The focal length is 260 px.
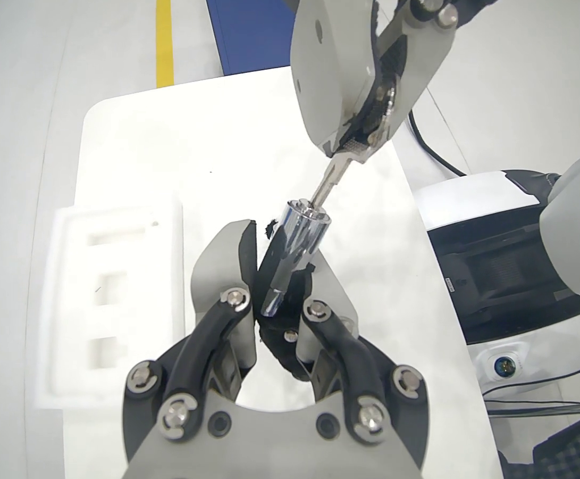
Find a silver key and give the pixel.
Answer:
(329,179)

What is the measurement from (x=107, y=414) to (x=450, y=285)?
83.3 cm

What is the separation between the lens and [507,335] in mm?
602

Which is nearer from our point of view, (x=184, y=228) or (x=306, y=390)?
(x=306, y=390)

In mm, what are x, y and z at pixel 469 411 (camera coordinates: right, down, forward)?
(246, 234, 336)

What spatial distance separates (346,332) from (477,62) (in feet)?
6.459

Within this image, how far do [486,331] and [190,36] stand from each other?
1.956 meters

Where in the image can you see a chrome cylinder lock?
[298, 242]

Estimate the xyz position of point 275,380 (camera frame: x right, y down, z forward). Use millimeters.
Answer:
(-21, 197, 347)

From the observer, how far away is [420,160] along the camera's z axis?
1.185 meters

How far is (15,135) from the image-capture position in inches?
47.33

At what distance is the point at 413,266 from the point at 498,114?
1.408 m

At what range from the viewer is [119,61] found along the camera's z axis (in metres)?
1.369

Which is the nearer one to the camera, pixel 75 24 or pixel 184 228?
pixel 184 228

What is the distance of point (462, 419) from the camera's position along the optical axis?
0.332 metres

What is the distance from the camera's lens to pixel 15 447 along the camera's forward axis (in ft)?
2.504

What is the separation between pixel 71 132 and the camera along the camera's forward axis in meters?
1.207

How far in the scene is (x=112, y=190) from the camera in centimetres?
44.2

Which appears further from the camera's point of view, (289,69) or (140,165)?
(289,69)
